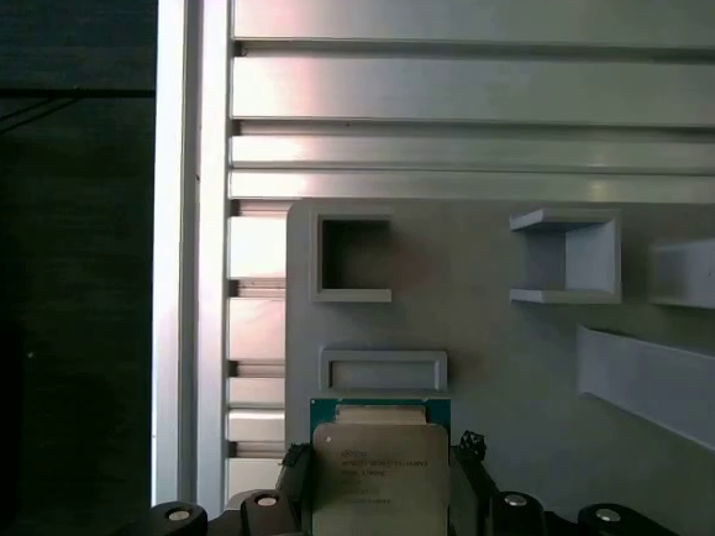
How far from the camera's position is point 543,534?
0.098 metres

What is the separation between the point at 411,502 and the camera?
154mm

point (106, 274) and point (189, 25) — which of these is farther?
point (106, 274)

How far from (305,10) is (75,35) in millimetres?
1120

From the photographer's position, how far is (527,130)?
0.806 ft

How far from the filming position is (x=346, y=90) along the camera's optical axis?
243 mm

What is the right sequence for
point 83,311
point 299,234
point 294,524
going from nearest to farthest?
point 294,524
point 299,234
point 83,311

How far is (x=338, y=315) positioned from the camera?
23.5cm

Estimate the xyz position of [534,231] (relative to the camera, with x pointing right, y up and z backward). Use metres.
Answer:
(0.084, 0.017, -0.234)

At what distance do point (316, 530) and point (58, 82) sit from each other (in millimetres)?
1252

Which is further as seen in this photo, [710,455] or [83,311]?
[83,311]

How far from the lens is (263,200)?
0.799 feet

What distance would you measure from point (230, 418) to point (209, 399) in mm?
14

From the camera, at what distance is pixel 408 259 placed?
0.237 m

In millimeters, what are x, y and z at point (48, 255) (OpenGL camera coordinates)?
(-691, 29, -1077)

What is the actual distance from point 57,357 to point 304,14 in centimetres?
109.8

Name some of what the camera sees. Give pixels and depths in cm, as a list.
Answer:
- cpu [379, 482]: 15.5 cm

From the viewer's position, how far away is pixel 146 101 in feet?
3.552
